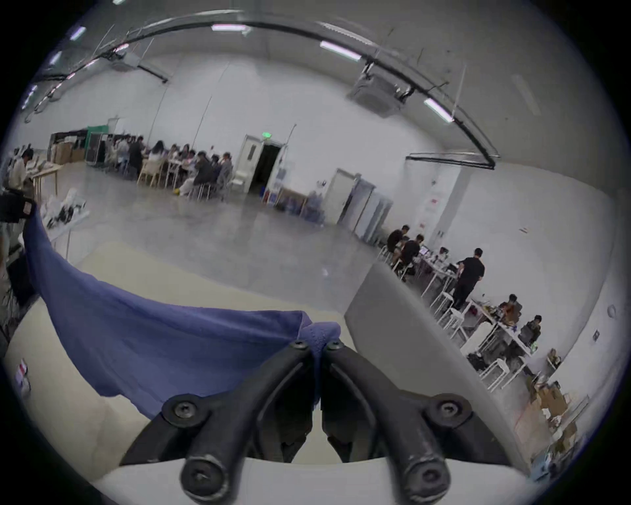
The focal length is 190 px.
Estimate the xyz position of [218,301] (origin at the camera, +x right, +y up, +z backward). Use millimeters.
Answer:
(-578, -294, -992)

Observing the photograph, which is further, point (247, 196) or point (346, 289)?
point (247, 196)

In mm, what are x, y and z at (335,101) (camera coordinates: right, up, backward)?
(706, 5294, -5136)

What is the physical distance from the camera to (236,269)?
2.203 m

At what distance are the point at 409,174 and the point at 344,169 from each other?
2750 mm

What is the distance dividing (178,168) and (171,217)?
6.902 feet

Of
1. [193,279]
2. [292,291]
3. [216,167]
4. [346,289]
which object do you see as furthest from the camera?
[216,167]

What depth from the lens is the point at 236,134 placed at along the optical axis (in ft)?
17.250

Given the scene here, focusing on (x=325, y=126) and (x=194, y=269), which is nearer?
(x=194, y=269)

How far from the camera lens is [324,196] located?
659.1cm

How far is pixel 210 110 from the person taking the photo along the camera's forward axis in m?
4.675

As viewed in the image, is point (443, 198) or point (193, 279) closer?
point (193, 279)

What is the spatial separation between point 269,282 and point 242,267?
0.424m

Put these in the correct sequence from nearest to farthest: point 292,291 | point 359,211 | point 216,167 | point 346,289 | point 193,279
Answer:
point 193,279 → point 292,291 → point 346,289 → point 216,167 → point 359,211

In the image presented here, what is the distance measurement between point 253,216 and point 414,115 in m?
6.697

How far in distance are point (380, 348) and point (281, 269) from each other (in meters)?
1.994

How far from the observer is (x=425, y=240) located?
6.494 metres

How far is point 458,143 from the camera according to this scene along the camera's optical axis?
16.117ft

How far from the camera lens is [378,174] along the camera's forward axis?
21.024 ft

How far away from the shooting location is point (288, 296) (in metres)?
2.150

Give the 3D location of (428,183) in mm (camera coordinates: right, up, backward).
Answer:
(4793, 2916, -6642)

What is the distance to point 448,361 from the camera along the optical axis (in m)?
0.492

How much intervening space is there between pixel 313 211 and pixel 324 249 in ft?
7.276
